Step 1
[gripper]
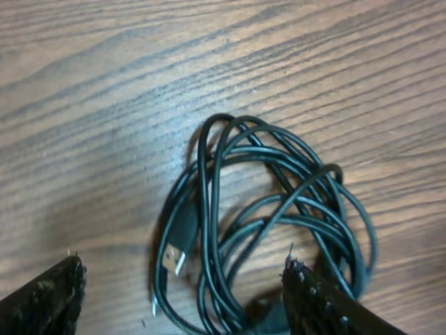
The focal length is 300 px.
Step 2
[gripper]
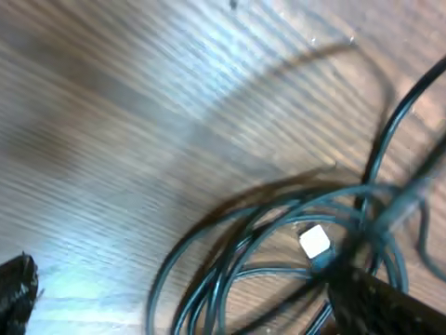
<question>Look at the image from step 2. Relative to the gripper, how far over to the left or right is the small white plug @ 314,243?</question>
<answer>right: 71 millimetres</answer>
